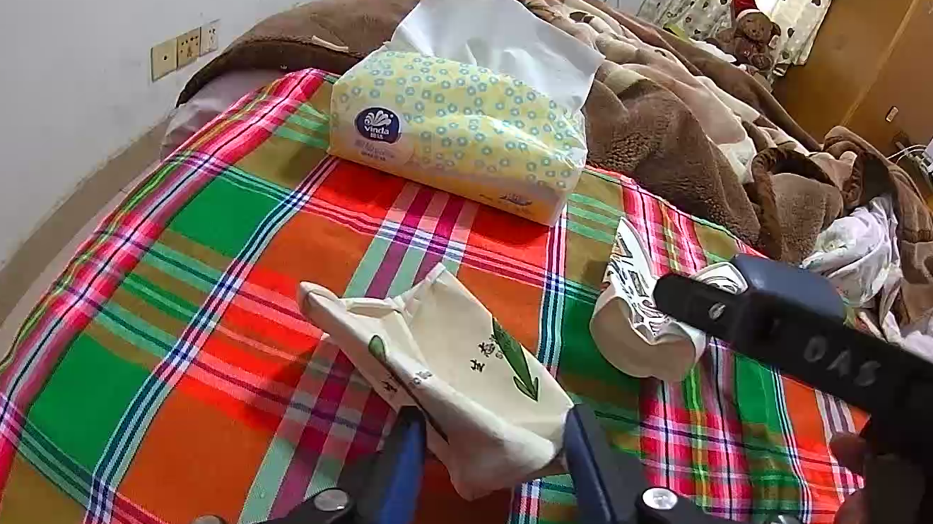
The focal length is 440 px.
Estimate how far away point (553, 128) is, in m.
0.220
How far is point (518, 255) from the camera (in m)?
0.216
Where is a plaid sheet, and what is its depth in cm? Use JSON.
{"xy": [151, 375], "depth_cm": 11.5}
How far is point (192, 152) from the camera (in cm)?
18.4
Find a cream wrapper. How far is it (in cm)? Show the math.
Position in the image: (462, 375)
Edge pixels: (395, 409), (497, 322)
Apparent size = sqrt((497 - 395)^2 + (409 - 322)^2) = 134 px
Actual size ≈ 3.9 cm
Depth = focal length * actual size / apparent size = 440 * 3.9 / 134 = 12.8 cm
